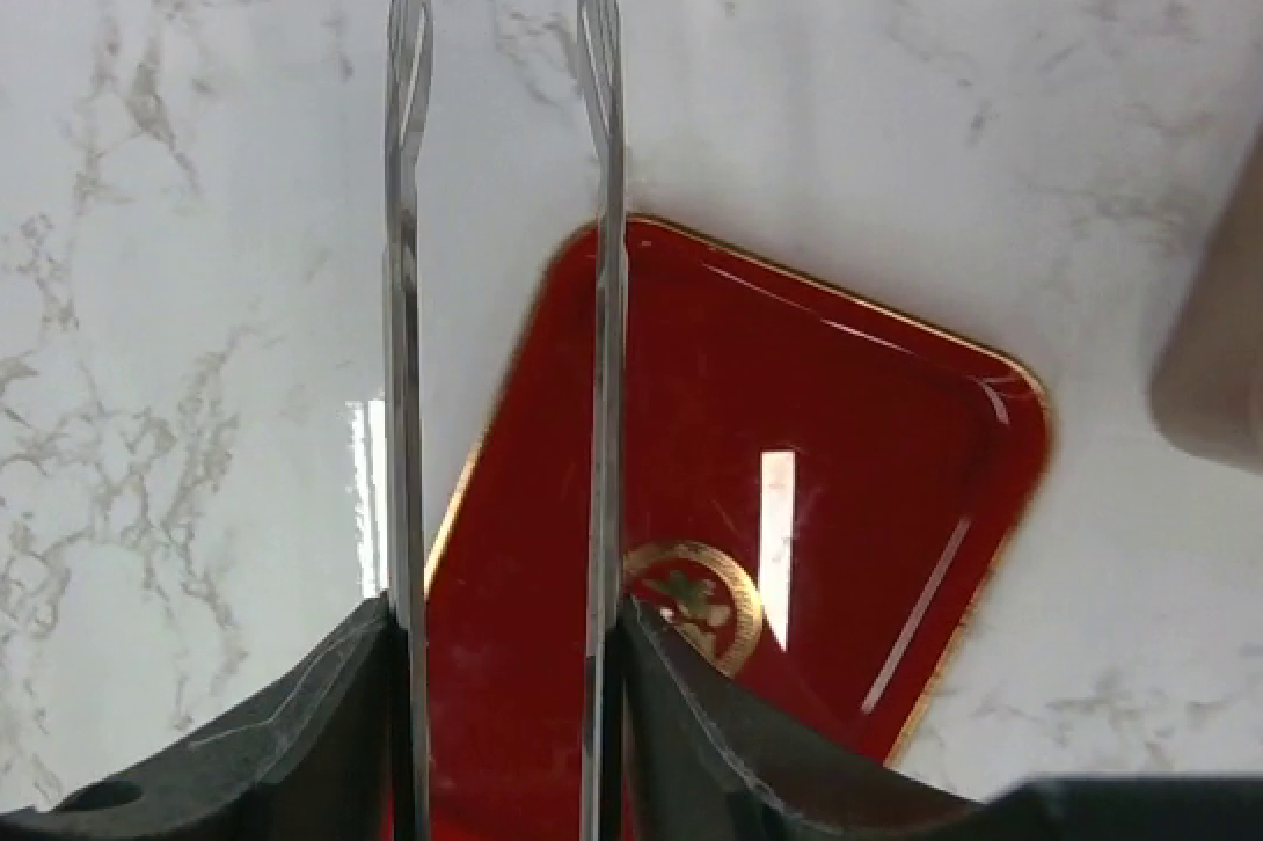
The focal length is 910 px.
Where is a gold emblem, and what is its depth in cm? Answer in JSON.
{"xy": [698, 587], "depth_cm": 31.4}
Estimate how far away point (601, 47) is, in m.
0.290
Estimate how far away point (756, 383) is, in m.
0.301
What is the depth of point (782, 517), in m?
0.307
